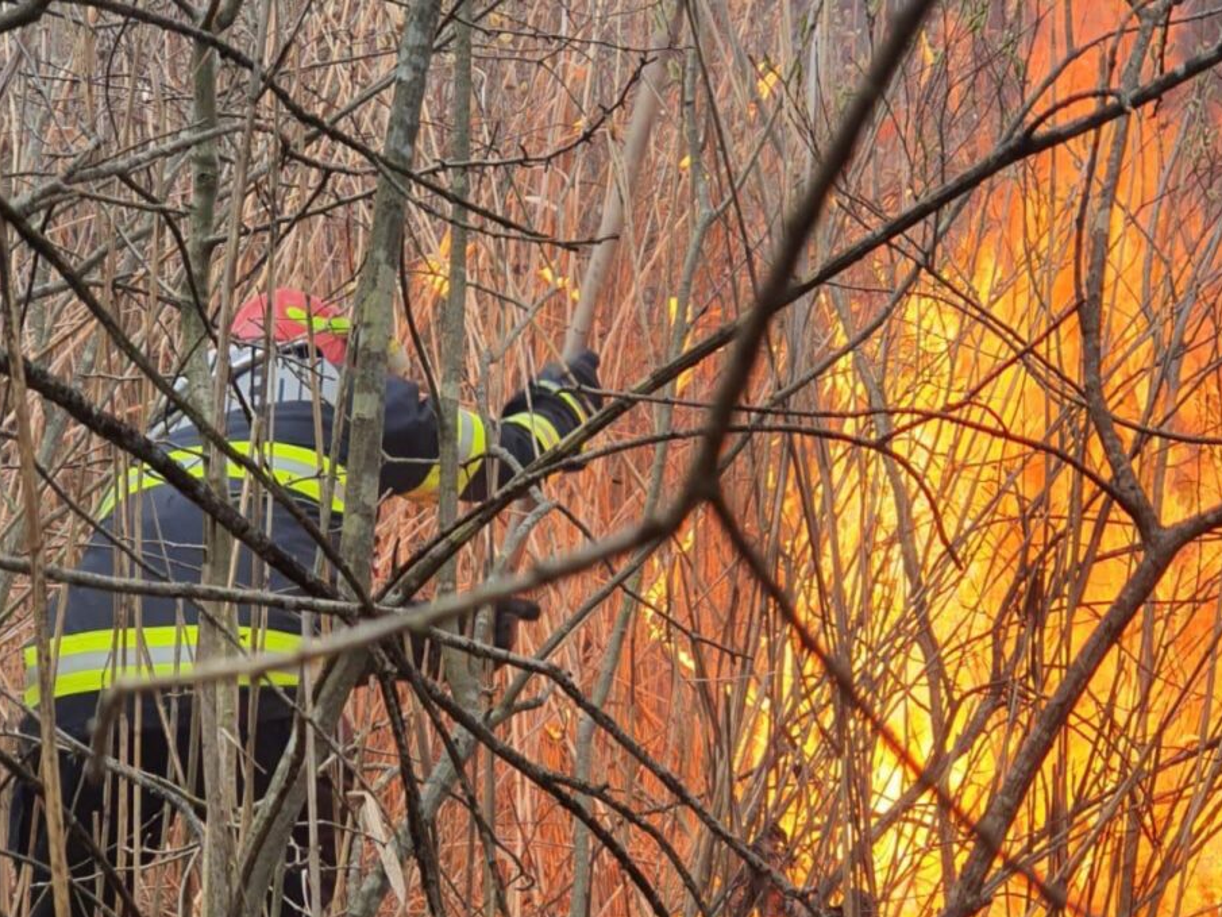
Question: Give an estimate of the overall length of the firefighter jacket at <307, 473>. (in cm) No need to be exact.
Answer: I'd guess 121 centimeters.

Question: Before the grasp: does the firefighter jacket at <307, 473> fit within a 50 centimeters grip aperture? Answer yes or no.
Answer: no

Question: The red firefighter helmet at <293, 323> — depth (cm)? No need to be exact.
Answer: 448 centimeters.

